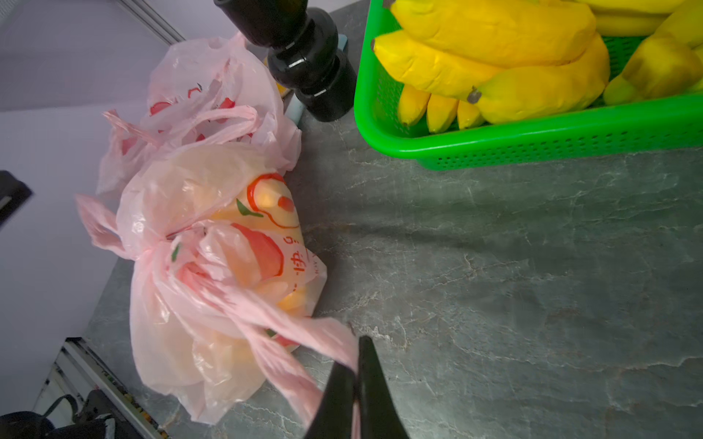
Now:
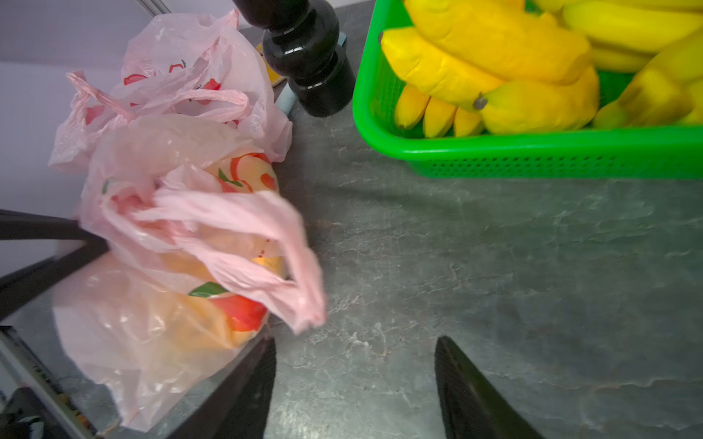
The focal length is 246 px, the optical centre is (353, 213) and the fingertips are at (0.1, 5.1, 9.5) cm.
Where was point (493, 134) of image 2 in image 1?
[492, 124]
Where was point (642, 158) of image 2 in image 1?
[657, 130]
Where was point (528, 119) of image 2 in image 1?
[526, 106]
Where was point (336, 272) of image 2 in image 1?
[354, 270]
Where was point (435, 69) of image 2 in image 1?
[429, 67]
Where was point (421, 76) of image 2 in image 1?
[416, 75]
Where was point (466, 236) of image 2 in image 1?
[478, 225]
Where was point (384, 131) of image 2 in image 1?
[385, 133]
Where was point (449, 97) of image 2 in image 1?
[447, 91]
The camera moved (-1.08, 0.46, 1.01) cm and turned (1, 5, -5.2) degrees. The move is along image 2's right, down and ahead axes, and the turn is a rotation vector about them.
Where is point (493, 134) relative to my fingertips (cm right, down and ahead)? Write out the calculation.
Same point in image 1: (492, 124)
Lens distortion: small
Without the rotation = (492, 124) rotated by (-1, -5, 5.2) degrees = (471, 144)
Parallax in x = 471 - 493 = -22 px
Pixels from centre = 471 - 353 = 118 px
Depth = (focal length * move right - pixels from centre * move ahead) / parallax = (246 * (-1.08) - 118 * 1.01) / (-22) = (-265.68 - 119.18) / (-22) = -384.86 / (-22) = 17.5 cm
Right of the camera: about 9.9 cm
Down from the camera: about -5.2 cm
Offset = (right, down, depth) - fingertips = (9.9, -5.2, 17.5) - (0.1, 5.1, 9.5) = (9.8, -10.3, 8.0) cm
Would the fingertips close on that exact spot? no
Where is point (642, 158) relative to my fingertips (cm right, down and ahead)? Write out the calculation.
Same point in image 1: (657, 130)
Lens distortion: small
Without the rotation = (657, 130) rotated by (-1, -5, 5.2) degrees = (612, 167)
Parallax in x = 612 - 642 = -30 px
Pixels from centre = 612 - 353 = 259 px
Depth = (focal length * move right - pixels from centre * move ahead) / parallax = (246 * (-1.08) - 259 * 1.01) / (-30) = (-265.68 - 261.59) / (-30) = -527.27 / (-30) = 17.6 cm
Right of the camera: about 20.8 cm
Down from the camera: about -3.6 cm
Offset = (right, down, depth) - fingertips = (20.8, -3.6, 17.6) - (0.1, 5.1, 9.5) = (20.7, -8.7, 8.1) cm
Would the fingertips close on that exact spot? no
